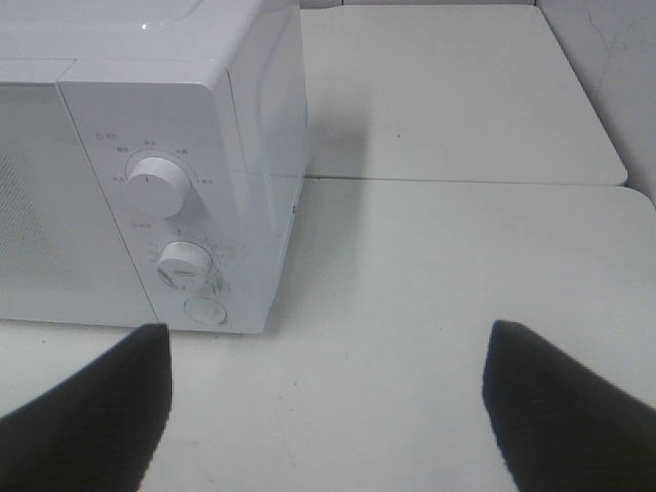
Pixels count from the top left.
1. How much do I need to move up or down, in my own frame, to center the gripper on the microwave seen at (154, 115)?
up by 2.4 cm
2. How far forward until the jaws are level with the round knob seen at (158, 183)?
about 21.0 cm
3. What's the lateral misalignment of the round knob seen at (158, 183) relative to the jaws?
left by 10.2 cm
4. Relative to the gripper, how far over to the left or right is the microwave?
left by 9.9 cm
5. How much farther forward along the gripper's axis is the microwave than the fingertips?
about 21.0 cm
